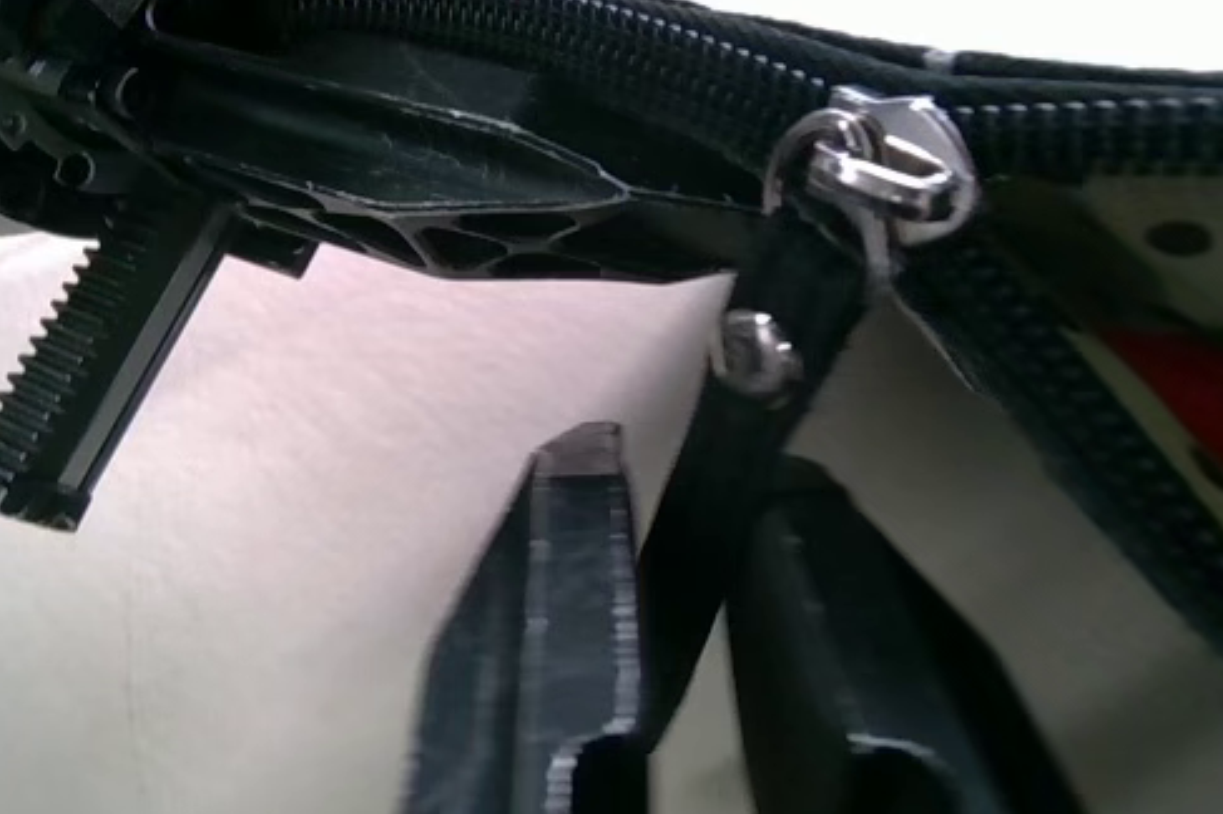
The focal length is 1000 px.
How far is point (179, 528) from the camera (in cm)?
16.8
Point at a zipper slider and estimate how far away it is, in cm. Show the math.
Position in the image: (887, 162)
Endpoints: (810, 115), (934, 240)
Apparent span = sqrt((934 - 810)^2 + (240 - 115)^2) = 176 px
Real span ≈ 1.2 cm
Depth = focal length * real span / apparent span = 1000 * 1.2 / 176 = 6.8 cm
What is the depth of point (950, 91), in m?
0.067
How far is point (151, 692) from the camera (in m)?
0.152
